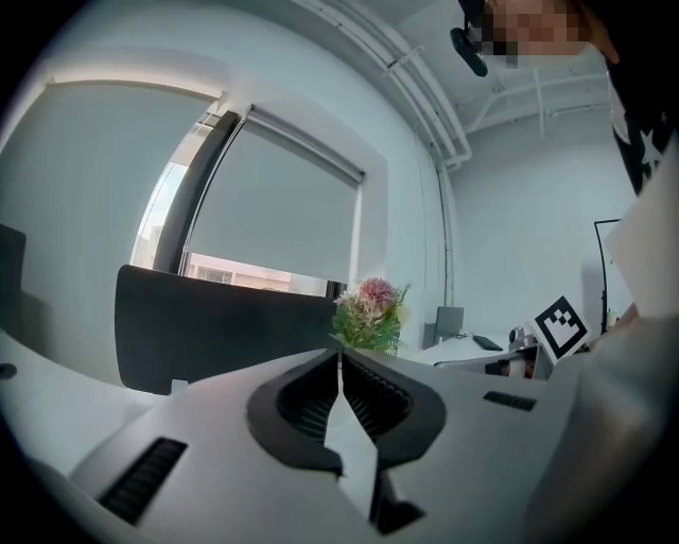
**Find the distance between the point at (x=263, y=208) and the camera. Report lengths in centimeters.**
54.6 centimeters.

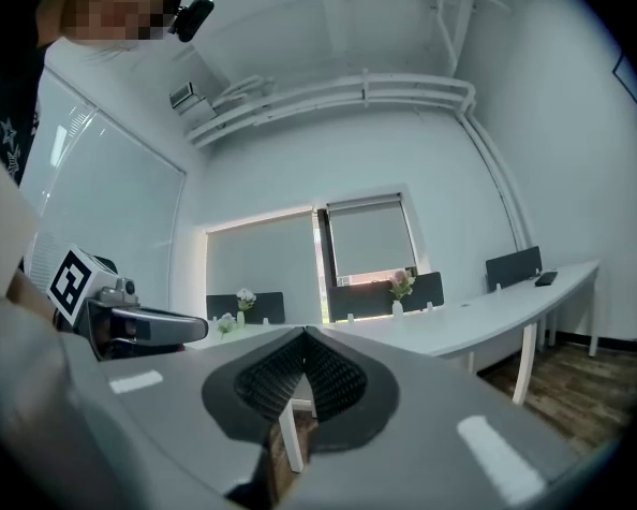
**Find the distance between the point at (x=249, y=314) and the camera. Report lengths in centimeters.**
118.7 centimeters.

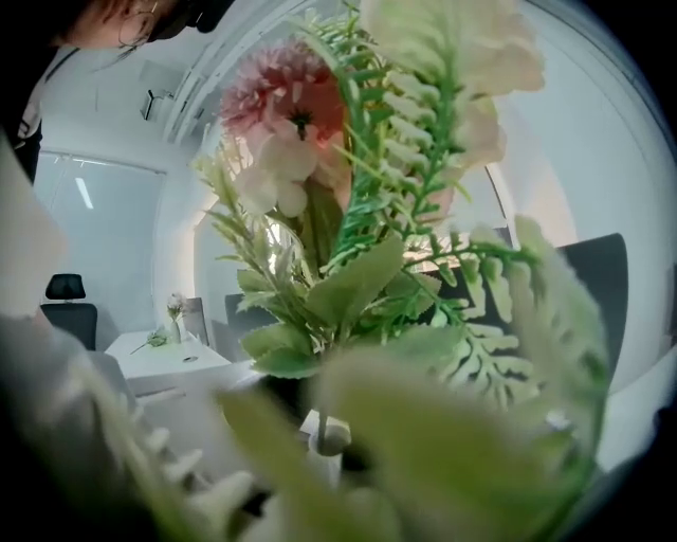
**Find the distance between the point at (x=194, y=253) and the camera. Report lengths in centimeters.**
124.4 centimeters.

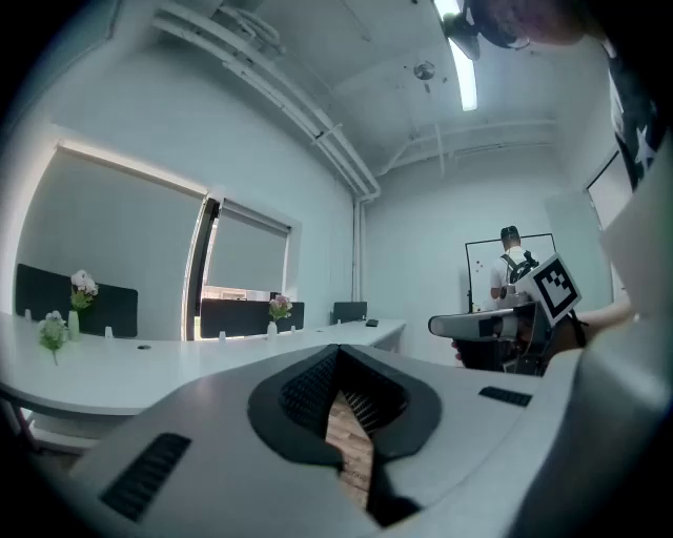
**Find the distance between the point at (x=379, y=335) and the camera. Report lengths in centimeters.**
122.6 centimeters.

